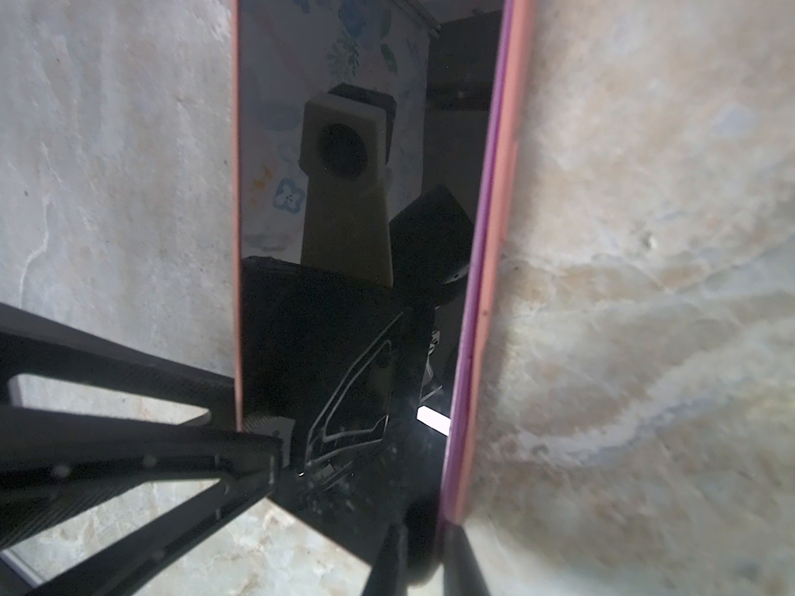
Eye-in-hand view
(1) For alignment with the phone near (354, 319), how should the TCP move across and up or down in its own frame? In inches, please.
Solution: 0.6 in left and 1.7 in up, roughly.
